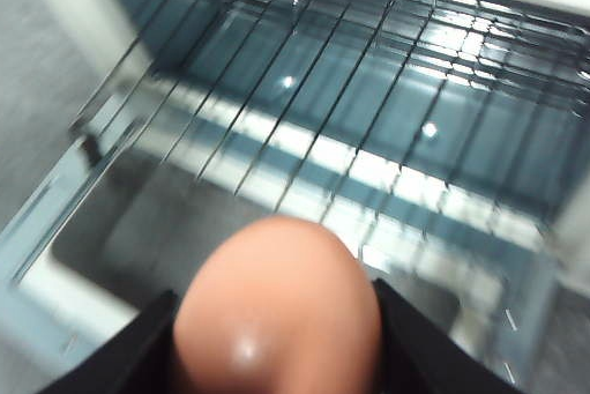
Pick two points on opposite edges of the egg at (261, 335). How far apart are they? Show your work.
Real span ≈ 3.7 cm
Edges: (173, 335), (380, 335)
Span in pixels = 380 - 173 = 207 px
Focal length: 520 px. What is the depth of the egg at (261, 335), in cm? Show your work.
Distance = focal length · real span / span in pixels = 520 · 3.7 / 207 = 9.3 cm
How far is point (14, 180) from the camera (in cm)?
38.8
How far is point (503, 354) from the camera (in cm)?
27.7
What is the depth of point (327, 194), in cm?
33.7
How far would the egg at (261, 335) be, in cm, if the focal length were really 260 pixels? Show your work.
Distance = focal length · real span / span in pixels = 260 · 3.7 / 207 = 4.6 cm
